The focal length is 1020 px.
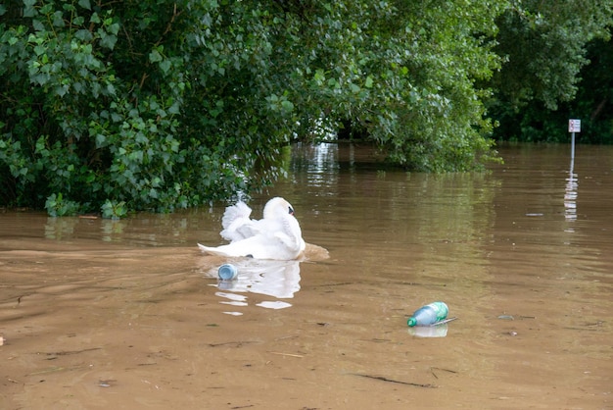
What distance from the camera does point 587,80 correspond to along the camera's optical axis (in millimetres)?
56781

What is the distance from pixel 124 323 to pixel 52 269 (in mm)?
2259

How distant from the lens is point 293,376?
17.0 ft

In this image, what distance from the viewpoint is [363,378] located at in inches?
203

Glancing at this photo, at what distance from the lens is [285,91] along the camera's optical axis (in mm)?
13648

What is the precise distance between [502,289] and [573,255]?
245 cm

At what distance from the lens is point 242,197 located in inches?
620

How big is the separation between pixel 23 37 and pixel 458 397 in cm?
878

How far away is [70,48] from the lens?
1180 centimetres

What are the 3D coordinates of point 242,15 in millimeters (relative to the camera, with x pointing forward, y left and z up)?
(13625, 853, 2521)

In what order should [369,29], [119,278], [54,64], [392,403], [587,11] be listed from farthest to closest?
[587,11] → [369,29] → [54,64] → [119,278] → [392,403]

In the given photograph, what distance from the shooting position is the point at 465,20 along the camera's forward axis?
21812 millimetres

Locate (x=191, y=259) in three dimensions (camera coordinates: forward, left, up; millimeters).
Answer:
(9023, 1014, -479)

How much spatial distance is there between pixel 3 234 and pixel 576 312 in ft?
20.4

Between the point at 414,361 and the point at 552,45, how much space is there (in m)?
37.1

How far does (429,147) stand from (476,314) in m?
17.0

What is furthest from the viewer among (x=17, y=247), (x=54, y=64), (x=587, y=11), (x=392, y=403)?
(x=587, y=11)

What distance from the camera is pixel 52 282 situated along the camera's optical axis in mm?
7645

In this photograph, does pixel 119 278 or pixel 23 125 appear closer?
pixel 119 278

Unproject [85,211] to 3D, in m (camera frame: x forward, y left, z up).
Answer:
(13.13, 2.83, -0.08)

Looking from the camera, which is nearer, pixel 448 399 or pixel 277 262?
pixel 448 399

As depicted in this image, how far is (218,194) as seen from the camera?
48.7 feet

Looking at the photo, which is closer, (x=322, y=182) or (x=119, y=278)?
(x=119, y=278)
